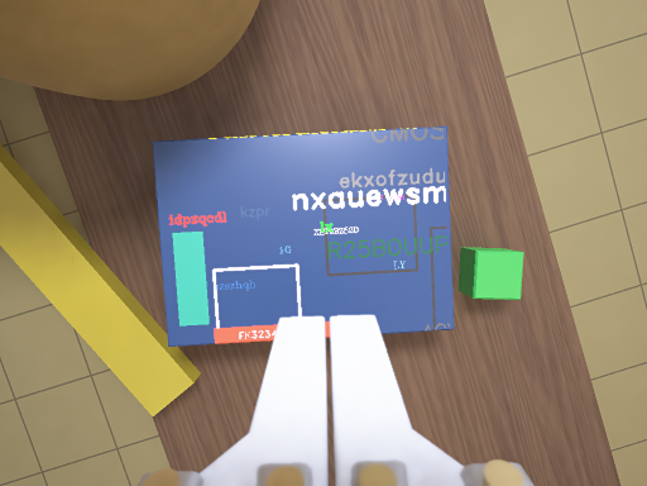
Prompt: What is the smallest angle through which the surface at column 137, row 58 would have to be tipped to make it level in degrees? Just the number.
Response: 86

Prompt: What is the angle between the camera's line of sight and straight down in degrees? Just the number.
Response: 4

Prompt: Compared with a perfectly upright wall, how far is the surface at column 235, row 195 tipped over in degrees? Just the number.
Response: 90

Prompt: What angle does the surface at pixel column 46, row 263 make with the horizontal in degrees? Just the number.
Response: 0

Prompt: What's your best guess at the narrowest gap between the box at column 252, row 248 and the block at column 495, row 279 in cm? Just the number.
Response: 1.4

